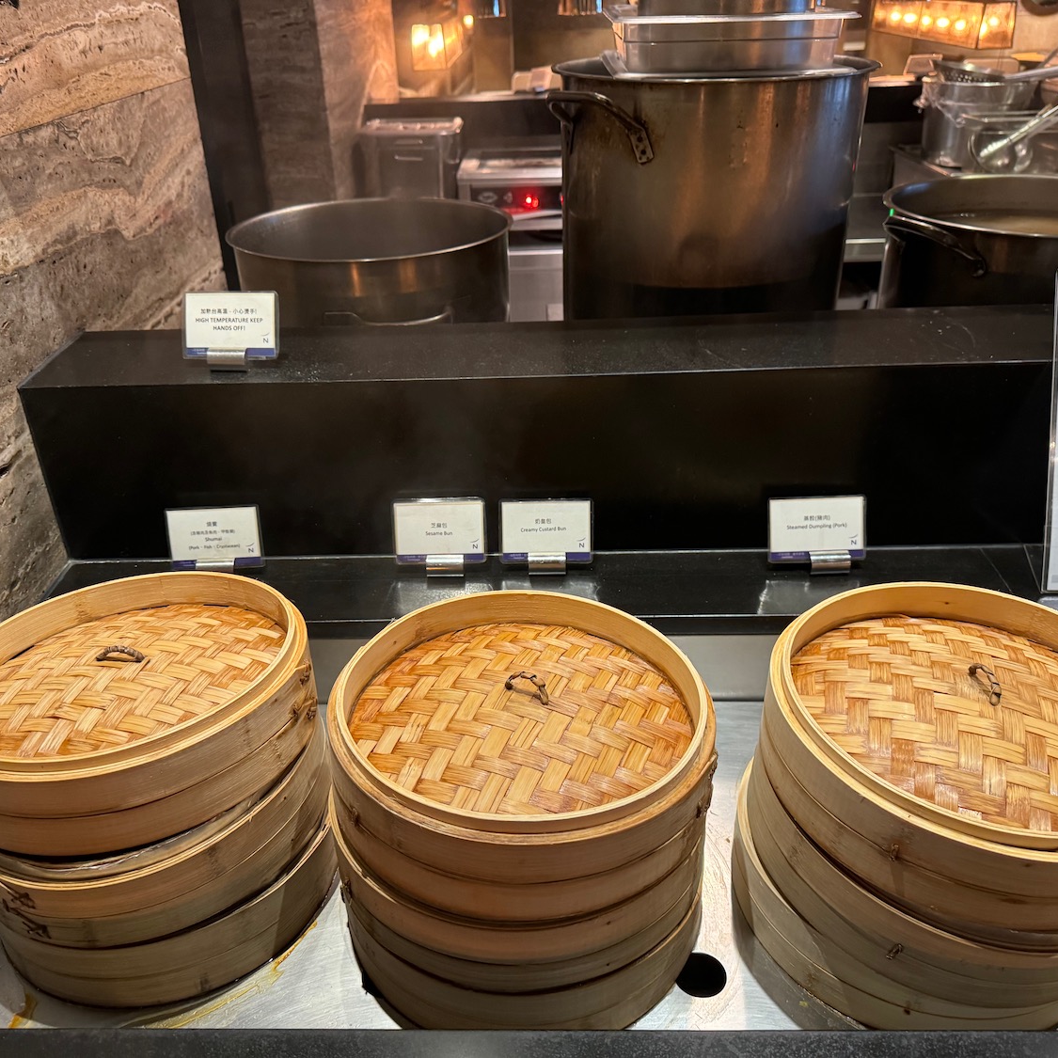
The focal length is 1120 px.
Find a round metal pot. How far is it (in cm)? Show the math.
Position in the image: (706, 188)
Edge pixels: (562, 216), (853, 163)
Apparent size = √((853 - 562)² + (216 - 163)²) = 296 px
Real size ≈ 38.1 cm
Distance from the camera = focal length × real size / apparent size = 1120 × 38.1 / 296 = 144.2 cm
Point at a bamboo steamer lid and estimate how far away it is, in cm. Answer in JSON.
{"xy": [988, 716], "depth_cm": 93.1}
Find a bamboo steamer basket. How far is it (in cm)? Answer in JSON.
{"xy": [971, 862], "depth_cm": 84.2}
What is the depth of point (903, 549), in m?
1.438
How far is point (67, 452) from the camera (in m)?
1.409
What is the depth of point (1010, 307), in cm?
145.1
